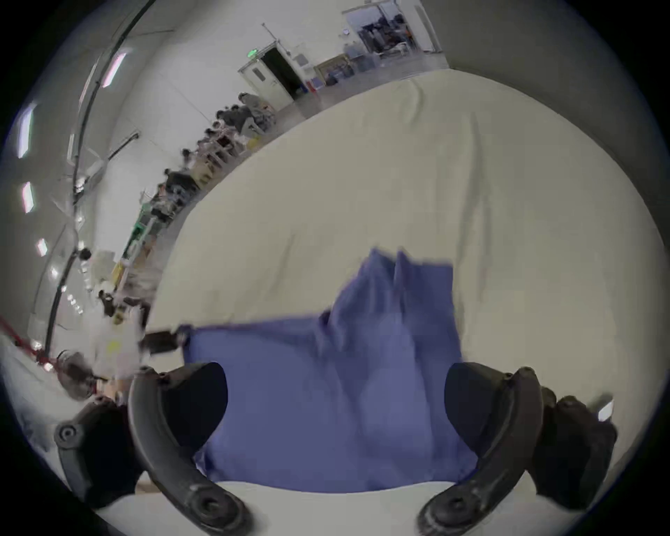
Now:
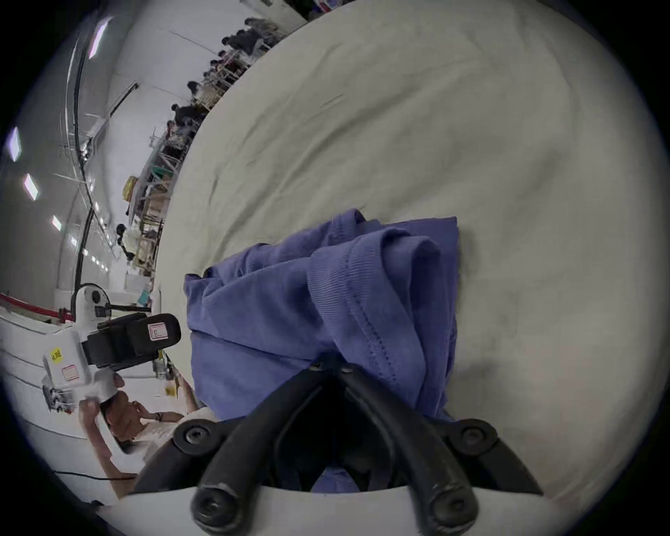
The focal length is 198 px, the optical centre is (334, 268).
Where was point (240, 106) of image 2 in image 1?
[217, 258]
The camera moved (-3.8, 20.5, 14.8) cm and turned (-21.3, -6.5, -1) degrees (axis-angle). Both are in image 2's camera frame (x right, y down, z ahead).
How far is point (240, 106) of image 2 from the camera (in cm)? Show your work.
Match in image 1: (217, 258)
Lens distortion: too large to triangulate
Estimated depth ≈ 38.2 cm
